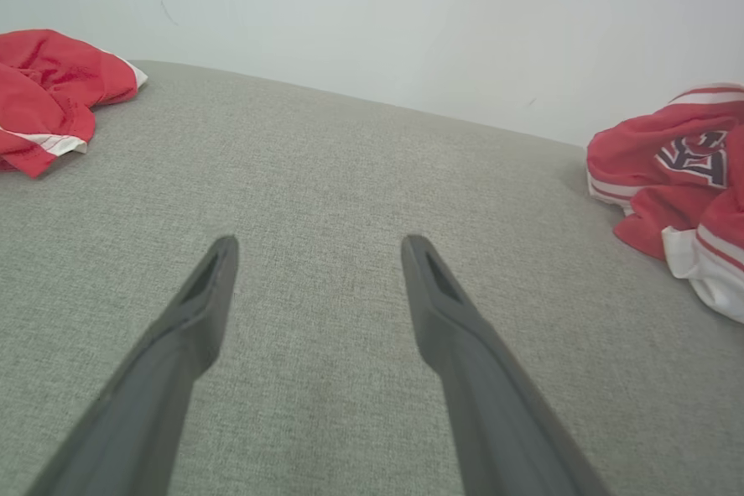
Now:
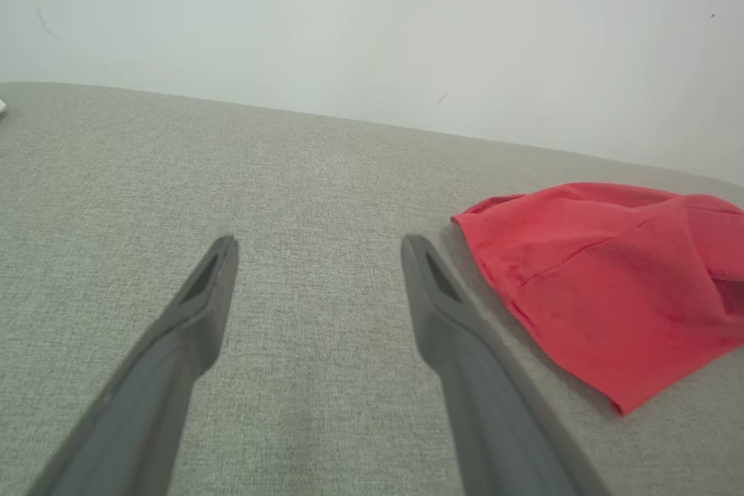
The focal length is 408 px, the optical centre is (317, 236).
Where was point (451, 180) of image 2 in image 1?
[548, 176]
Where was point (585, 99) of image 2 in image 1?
hidden
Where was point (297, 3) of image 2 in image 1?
[399, 2]
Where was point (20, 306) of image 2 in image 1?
[182, 237]
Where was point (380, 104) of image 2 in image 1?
[468, 104]
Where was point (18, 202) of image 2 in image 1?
[169, 156]
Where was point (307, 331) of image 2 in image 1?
hidden
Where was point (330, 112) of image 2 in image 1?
[418, 109]
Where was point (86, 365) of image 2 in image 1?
[239, 289]
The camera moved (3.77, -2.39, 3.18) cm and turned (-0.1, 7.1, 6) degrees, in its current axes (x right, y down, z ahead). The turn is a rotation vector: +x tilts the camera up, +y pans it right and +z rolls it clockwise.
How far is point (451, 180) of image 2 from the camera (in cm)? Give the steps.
Match in image 1: (548, 176)
Lens distortion: small
With the camera's turn undone = (548, 176) rotated by (0.1, -7.1, -6) degrees = (479, 159)
Parallax in x = 479 - 451 = 28 px
Pixels from centre = 479 - 317 = 162 px
Depth = (focal length × move right - pixels from centre × move ahead) / parallax = (408 × 3.77 - 162 × 3.18) / 28 = (1538.16 - 515.16) / 28 = 1023 / 28 = 36.5 cm
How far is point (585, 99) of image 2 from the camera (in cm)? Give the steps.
Match in image 1: hidden, so can't triangulate
Depth by eye ≈ 65.6 cm
